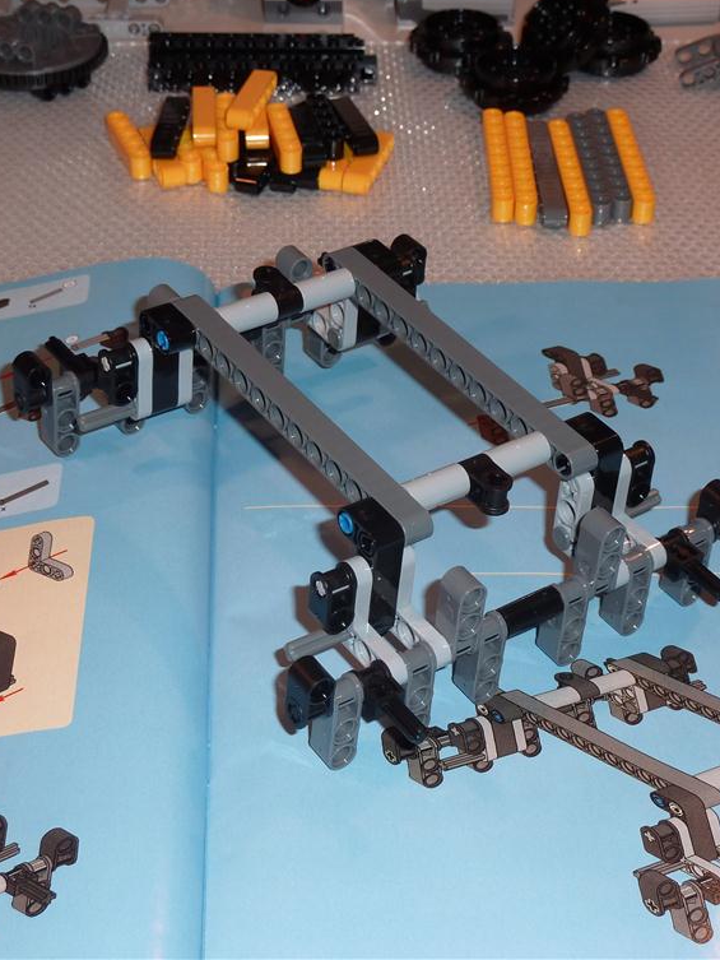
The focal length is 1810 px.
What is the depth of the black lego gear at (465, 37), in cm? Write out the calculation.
Edges: (408, 41), (510, 41)
True size ≈ 4.0 cm
Size in the image = 510 - 408 = 102 px
Distance from the camera = focal length × true size / size in the image = 1810 × 4.0 / 102 = 71.0 cm
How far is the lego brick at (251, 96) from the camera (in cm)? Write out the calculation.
Edges: (269, 70), (234, 129)
True size ≈ 2.4 cm
Size in the image = √((269 - 234)² + (129 - 70)²) = 69 px
Distance from the camera = focal length × true size / size in the image = 1810 × 2.4 / 69 = 63.0 cm
